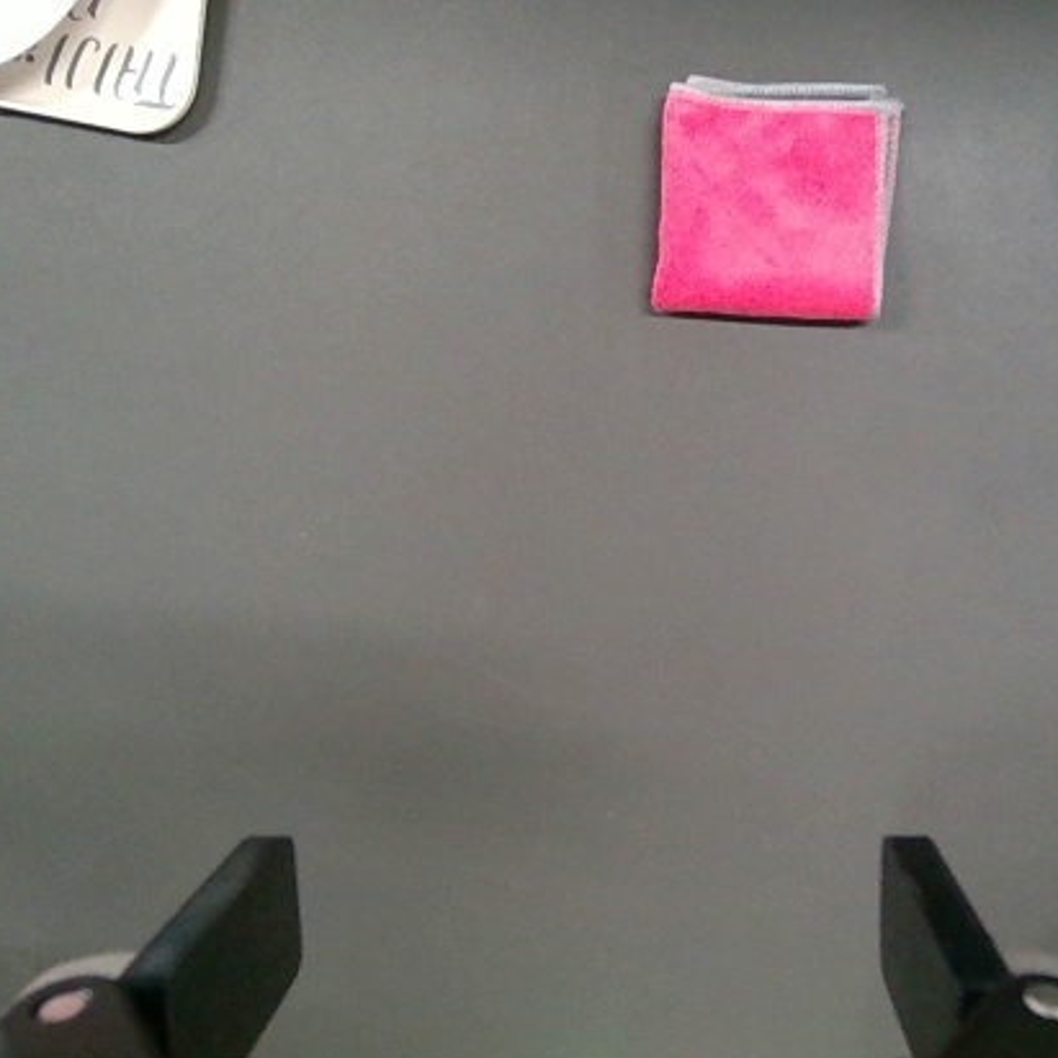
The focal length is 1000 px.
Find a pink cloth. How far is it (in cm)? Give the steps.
Pixel: (773, 230)
Endpoints: (663, 198), (889, 213)
Size in the image = √((889 − 663)² + (213 − 198)²) = 226 px
Actual size ≈ 11.8 cm
Distance = focal length × actual size / size in the image = 1000 × 11.8 / 226 = 52.2 cm
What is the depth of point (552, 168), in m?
0.54
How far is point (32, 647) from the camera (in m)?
0.61
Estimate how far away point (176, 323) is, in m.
0.57
